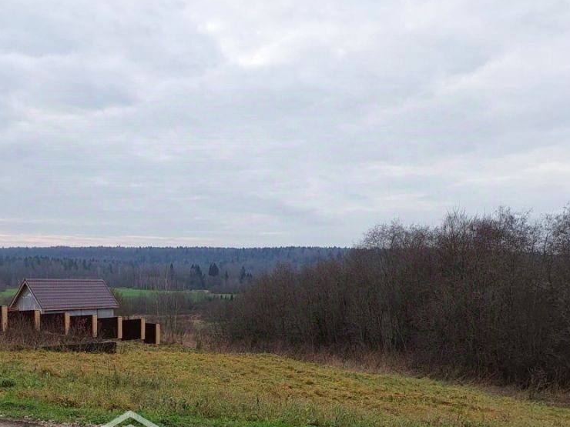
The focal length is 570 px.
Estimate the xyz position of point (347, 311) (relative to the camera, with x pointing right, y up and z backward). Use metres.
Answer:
(4.99, -7.84, -45.24)

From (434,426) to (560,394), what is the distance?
793 inches

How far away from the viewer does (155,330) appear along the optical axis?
111ft

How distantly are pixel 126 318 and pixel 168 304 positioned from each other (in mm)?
24344

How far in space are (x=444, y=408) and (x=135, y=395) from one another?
27.5 feet

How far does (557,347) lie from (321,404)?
23676mm

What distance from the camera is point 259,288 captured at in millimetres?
50832

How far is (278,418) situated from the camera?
8.51 m

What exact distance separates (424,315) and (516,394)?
40.2 feet

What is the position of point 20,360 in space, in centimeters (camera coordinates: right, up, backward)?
(-739, -411, -1533)

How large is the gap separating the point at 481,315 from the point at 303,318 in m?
17.1

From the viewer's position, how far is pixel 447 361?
110 feet

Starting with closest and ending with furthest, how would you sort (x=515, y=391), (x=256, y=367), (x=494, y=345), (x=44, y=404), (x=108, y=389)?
(x=44, y=404) < (x=108, y=389) < (x=256, y=367) < (x=515, y=391) < (x=494, y=345)

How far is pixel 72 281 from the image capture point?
37630mm

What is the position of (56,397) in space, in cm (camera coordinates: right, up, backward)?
(-380, -306, -914)

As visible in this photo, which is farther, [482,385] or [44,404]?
[482,385]

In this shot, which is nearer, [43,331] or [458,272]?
[43,331]

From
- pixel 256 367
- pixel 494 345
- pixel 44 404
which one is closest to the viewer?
pixel 44 404

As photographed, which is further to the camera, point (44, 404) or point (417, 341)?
point (417, 341)

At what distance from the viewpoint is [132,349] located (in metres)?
24.8

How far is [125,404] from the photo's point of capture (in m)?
8.88

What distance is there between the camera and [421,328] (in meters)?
37.4

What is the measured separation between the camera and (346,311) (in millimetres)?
45422
